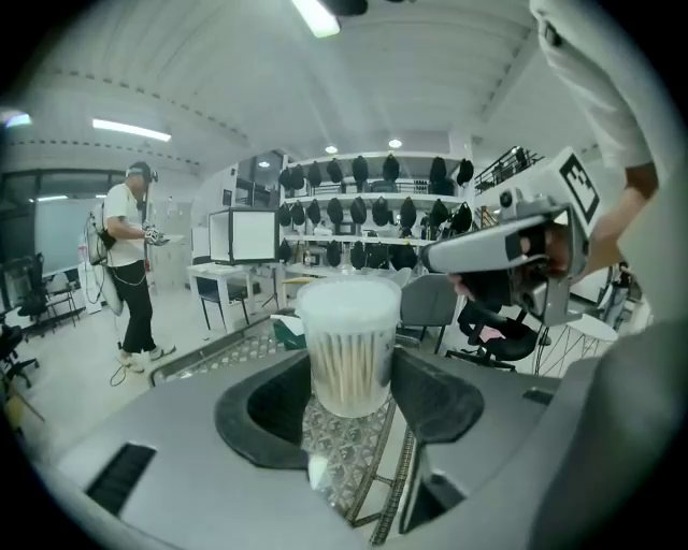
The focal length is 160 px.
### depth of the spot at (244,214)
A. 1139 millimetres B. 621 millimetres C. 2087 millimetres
A

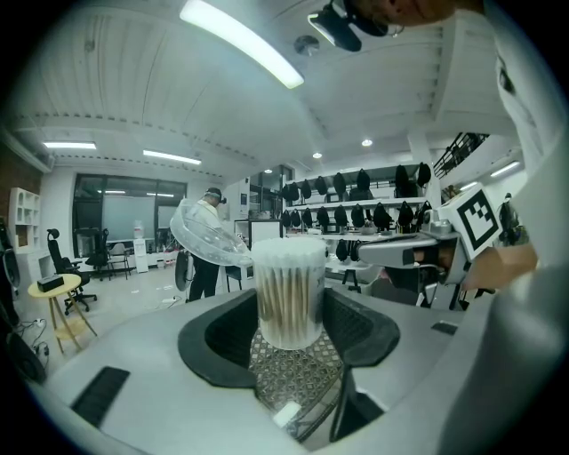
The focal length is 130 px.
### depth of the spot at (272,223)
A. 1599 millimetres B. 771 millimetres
A

